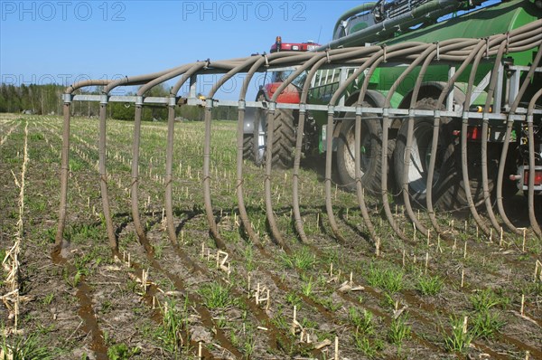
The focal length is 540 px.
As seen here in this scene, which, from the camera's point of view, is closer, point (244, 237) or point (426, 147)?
point (244, 237)

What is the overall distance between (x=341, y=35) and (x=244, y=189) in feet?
12.0

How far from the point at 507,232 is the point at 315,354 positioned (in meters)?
3.26

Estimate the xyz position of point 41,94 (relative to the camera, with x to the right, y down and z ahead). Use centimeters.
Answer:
(-2102, -781, 4975)

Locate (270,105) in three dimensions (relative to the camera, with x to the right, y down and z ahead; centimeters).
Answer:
(0, -62, 453)

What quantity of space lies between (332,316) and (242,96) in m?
2.14

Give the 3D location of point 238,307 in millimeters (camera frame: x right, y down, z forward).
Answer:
(-179, 694, 2953)

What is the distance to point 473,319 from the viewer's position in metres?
2.88

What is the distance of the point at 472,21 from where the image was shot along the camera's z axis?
581 centimetres

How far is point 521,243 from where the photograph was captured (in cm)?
461

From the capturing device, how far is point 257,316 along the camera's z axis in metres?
2.86

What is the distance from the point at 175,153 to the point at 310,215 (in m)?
6.77

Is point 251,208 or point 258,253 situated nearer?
point 258,253

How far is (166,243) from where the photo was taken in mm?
4223

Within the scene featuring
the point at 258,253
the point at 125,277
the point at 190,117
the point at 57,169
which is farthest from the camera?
the point at 190,117

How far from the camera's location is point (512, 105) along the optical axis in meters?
4.93

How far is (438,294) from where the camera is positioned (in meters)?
3.31

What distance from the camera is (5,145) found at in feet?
36.9

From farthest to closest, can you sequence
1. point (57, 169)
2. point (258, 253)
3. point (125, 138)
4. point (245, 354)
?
1. point (125, 138)
2. point (57, 169)
3. point (258, 253)
4. point (245, 354)

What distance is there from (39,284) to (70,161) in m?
6.13

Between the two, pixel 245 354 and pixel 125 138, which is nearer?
pixel 245 354

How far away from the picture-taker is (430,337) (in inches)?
106

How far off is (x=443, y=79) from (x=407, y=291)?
322 centimetres
